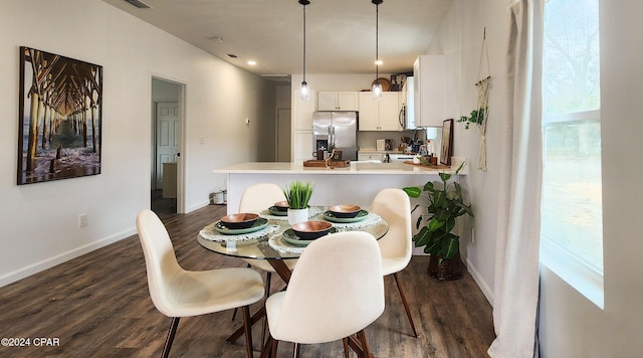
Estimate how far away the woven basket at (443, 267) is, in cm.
291.0
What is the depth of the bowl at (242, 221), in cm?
178.0
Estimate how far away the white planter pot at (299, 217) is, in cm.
182.7
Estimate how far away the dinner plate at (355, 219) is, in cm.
191.5
